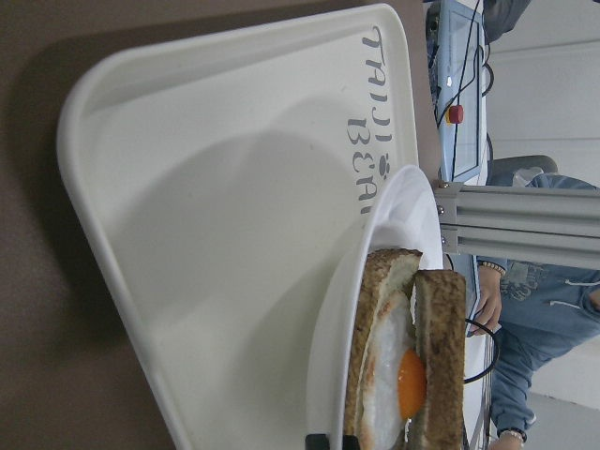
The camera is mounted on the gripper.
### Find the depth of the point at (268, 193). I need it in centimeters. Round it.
About 22 centimeters.

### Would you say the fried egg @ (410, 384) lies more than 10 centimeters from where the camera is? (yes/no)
Yes.

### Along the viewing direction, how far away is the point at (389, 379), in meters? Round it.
About 0.20 meters.

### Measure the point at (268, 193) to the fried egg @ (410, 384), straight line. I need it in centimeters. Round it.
About 12 centimeters.

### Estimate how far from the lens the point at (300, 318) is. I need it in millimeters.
About 252 millimeters.

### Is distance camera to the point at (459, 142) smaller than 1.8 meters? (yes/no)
Yes.

